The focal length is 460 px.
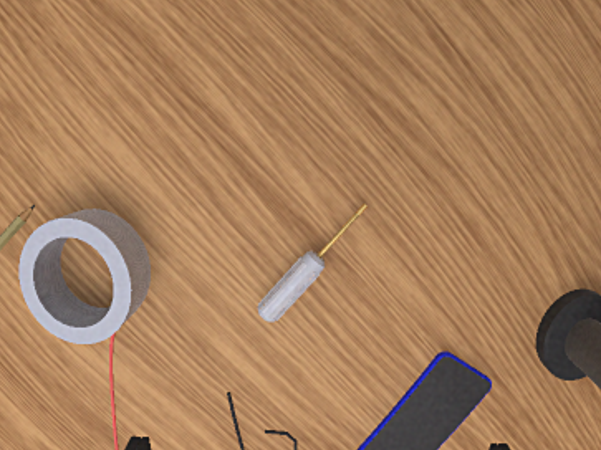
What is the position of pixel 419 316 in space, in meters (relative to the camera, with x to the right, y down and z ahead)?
(0.104, 0.078, 0.379)

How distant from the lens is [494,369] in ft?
1.274

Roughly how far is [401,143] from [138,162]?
0.703 feet

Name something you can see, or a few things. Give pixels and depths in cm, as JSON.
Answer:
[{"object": "phone", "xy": [424, 417], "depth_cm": 38.9}, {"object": "pencil", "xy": [2, 240], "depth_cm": 36.2}, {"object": "screwdriver", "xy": [298, 278], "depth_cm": 35.4}]

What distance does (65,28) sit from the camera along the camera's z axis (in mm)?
338

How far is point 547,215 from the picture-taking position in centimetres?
36.2

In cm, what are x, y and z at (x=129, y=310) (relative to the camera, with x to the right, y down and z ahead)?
(-13.4, 6.5, 33.5)

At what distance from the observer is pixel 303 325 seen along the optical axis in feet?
1.253

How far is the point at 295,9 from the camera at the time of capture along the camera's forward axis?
33.6 centimetres

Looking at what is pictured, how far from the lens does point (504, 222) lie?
0.364 metres

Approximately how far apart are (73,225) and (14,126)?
131mm

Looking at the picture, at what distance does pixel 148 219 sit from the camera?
1.205 ft

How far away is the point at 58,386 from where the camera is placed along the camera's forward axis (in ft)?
1.306
